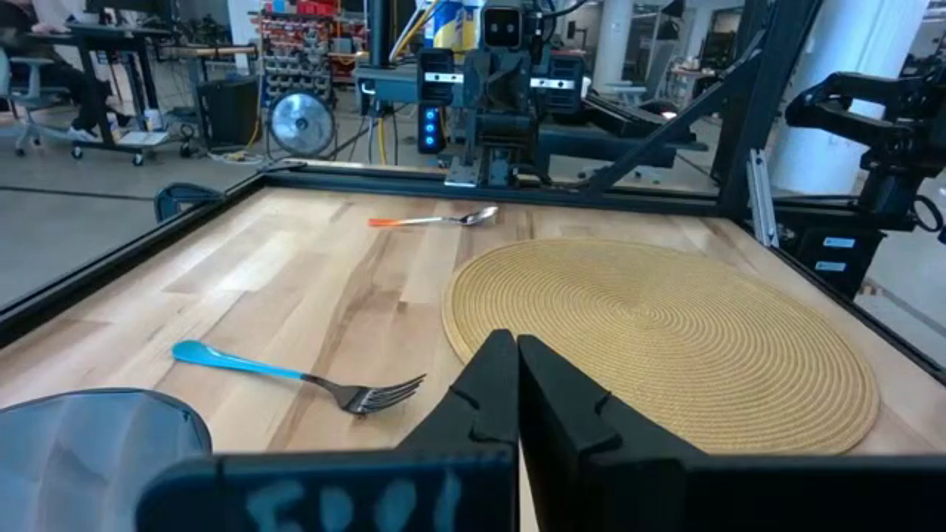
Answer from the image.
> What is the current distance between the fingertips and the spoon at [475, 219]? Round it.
around 37 centimeters
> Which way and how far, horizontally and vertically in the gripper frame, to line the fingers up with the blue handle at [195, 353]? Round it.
left by 19 centimeters, down by 9 centimeters
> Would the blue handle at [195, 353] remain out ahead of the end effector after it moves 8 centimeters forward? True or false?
true
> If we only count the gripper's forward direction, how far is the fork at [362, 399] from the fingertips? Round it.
around 13 centimeters
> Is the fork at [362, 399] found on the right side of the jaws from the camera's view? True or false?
false
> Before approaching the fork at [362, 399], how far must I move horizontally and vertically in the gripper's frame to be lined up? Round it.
left by 8 centimeters, down by 11 centimeters
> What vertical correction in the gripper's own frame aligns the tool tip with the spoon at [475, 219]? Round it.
down by 6 centimeters
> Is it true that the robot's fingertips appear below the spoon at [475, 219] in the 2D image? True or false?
true
